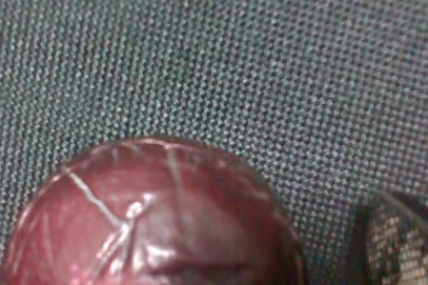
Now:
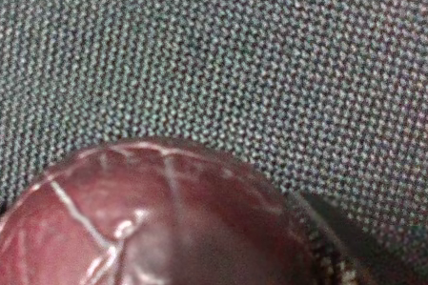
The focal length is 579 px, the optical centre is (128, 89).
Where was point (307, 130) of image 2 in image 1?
[284, 131]
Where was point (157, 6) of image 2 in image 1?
[151, 22]
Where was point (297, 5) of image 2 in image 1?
[273, 21]
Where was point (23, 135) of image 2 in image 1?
[31, 136]
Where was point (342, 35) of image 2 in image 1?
[313, 48]
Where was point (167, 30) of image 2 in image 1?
[159, 43]
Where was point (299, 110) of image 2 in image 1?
[277, 113]
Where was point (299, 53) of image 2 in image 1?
[276, 63]
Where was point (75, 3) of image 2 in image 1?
[79, 19]
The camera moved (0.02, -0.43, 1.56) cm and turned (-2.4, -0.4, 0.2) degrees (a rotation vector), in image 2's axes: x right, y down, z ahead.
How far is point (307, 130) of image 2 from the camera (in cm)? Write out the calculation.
Match in image 1: (284, 131)
Lens distortion: small
Corrected for the turn = (284, 131) rotated by (2.4, 0.4, -0.2) degrees = (288, 106)
Shift in y = 106 − 130 = -24 px
Pixels from centre = 106 − 89 = 17 px
Depth = (focal length × move down − pixels from centre × move ahead) ÷ shift = (579 × (-0.43) − 17 × 1.56) ÷ (-24) = (-248.97 − 26.52) ÷ (-24) = -275.49 ÷ (-24) = 11.5 cm
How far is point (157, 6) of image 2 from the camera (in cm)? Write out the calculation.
Match in image 1: (151, 22)
Lens distortion: small
Corrected for the turn = (151, 22) rotated by (2.4, 0.4, -0.2) degrees = (155, -3)
Shift in y = -3 − 6 = -9 px, too small to triangulate
Estimated depth ≈ 11.8 cm
